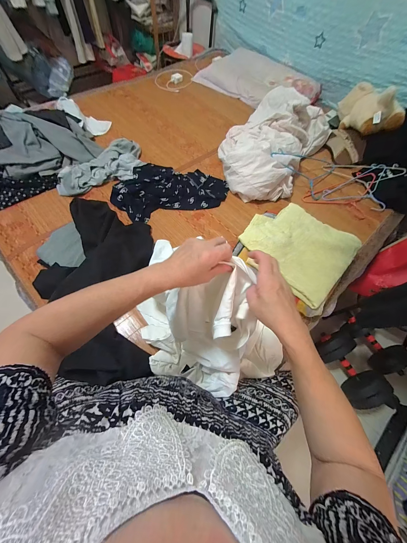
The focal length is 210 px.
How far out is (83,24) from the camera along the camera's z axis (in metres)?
1.492

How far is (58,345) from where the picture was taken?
274 millimetres

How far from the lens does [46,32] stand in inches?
59.61

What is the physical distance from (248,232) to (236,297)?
0.393 m

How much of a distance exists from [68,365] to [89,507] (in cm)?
49.2

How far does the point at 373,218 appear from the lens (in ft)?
3.042

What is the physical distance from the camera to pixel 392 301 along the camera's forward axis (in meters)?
0.611

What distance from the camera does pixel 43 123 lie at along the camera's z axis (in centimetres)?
91.0

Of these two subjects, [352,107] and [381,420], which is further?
[352,107]

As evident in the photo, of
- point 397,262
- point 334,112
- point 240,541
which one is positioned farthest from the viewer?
point 334,112

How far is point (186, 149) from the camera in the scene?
3.578ft

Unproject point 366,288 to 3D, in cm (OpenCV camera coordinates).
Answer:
(74.2, 7.8, 94.4)

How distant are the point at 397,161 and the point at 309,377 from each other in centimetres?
132.3

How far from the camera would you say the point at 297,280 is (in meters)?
0.686

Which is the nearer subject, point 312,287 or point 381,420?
point 312,287

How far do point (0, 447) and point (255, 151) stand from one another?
99.9cm

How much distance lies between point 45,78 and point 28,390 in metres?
2.344

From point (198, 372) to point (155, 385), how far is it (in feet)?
0.945

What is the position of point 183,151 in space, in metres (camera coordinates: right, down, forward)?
(-0.106, -0.628, 1.086)

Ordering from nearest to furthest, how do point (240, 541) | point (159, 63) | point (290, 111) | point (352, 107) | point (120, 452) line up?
point (240, 541)
point (120, 452)
point (290, 111)
point (352, 107)
point (159, 63)

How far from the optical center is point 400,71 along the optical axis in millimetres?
1007

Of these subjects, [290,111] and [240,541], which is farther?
[290,111]

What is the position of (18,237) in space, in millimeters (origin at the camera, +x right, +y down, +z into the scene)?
(-697, -129, 780)
